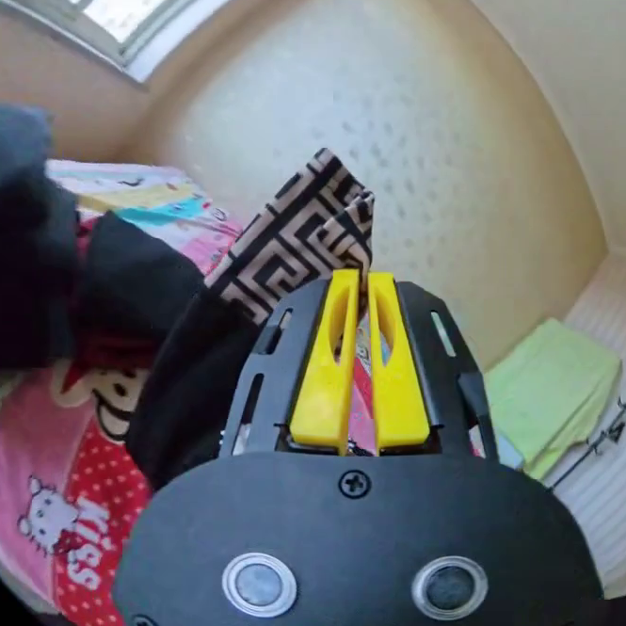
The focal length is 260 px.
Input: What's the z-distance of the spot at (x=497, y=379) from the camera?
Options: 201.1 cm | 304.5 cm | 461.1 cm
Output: 201.1 cm
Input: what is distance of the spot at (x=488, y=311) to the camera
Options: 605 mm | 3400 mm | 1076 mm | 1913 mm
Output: 1913 mm
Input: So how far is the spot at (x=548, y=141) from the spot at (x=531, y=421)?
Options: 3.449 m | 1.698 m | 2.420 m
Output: 2.420 m
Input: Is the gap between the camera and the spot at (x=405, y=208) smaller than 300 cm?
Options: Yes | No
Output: Yes
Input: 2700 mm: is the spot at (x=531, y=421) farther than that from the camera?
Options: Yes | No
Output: No
